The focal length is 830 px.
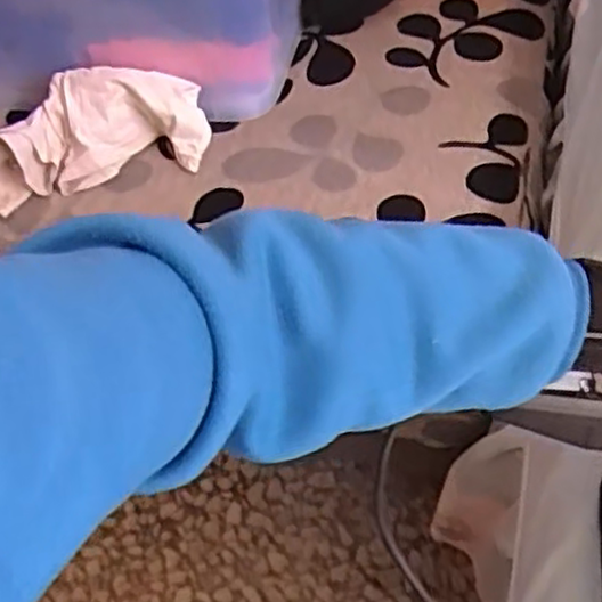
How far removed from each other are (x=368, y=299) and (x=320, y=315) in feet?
0.08

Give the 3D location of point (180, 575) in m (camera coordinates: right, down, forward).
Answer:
(-0.137, 0.308, 0.999)

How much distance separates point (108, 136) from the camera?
29.81 inches

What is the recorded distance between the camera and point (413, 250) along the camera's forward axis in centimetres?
39.6

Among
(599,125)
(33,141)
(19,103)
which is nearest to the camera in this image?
(599,125)

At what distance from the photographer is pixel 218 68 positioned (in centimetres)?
77.8

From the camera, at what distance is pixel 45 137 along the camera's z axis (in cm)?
75.9

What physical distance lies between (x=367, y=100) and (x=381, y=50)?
0.09 metres

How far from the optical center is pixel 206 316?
0.34 meters

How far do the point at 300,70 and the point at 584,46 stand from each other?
287 millimetres

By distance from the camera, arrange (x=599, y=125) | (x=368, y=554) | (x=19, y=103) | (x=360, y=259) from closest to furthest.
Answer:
(x=360, y=259)
(x=599, y=125)
(x=19, y=103)
(x=368, y=554)

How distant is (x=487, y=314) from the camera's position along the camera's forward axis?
399mm

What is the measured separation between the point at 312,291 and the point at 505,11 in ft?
2.09

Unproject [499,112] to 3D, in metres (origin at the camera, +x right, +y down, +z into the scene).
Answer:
(0.194, -0.184, 0.793)

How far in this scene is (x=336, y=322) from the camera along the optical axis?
1.239 feet

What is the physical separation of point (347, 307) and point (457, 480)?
1.236ft

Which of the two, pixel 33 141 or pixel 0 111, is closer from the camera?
pixel 33 141

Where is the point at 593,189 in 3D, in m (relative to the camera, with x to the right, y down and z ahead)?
(0.228, -0.088, 0.644)

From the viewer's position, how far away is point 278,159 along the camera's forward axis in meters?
0.77

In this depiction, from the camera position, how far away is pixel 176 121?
0.75 m

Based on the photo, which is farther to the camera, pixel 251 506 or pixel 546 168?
pixel 251 506

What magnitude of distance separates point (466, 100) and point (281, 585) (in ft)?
1.87

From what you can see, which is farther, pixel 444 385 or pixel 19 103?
pixel 19 103
